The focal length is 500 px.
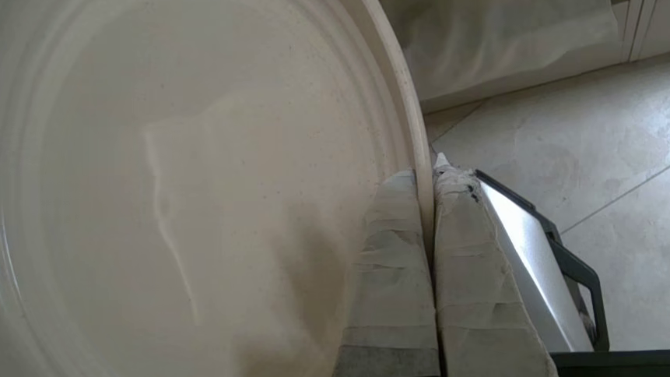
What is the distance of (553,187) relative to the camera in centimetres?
103.3

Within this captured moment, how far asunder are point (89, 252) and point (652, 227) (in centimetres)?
103.4

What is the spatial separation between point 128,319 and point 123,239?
3.3cm

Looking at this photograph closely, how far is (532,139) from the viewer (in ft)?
3.46

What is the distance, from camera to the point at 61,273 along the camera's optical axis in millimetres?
214

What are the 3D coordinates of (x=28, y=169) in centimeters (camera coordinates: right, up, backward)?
(-12.2, 0.7, -21.3)

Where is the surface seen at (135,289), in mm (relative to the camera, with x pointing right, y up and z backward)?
(-81, -42, -212)

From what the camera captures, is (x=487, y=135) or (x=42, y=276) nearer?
(x=42, y=276)

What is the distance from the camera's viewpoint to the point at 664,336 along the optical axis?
924 mm

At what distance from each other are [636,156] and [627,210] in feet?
0.37

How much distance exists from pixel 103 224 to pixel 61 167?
0.03m

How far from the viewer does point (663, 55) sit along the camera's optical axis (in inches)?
36.27

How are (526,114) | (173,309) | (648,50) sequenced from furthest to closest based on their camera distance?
(526,114) → (648,50) → (173,309)

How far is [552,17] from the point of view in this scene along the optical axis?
0.63m

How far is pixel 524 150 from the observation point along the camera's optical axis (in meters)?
1.06

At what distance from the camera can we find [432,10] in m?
0.66

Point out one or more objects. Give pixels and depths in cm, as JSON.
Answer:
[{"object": "cream plate", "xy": [156, 198], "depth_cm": 21.2}]

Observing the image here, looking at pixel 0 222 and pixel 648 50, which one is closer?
pixel 0 222
